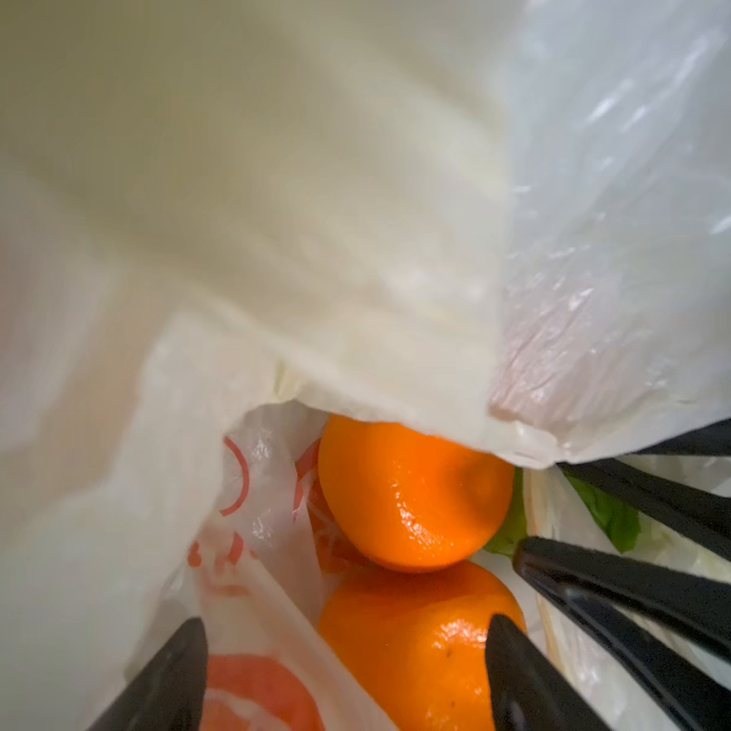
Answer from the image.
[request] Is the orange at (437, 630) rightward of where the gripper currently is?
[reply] Yes.
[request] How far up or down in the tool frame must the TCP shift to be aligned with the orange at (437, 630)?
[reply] 2.7 cm down.
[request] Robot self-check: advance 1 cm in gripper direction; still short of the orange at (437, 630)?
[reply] Yes.
